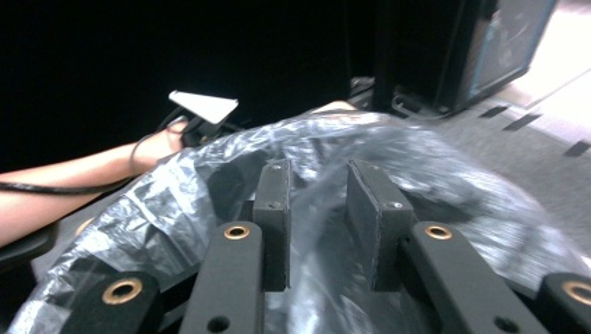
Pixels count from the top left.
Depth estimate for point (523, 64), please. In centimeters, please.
167.0cm.
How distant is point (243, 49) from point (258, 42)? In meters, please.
Around 0.074m.
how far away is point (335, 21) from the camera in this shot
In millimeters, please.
Roughly 1416mm.
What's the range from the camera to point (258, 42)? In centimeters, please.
About 127.5cm.
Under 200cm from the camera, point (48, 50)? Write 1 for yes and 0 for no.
1
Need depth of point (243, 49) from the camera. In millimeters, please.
I'd estimate 1256mm.
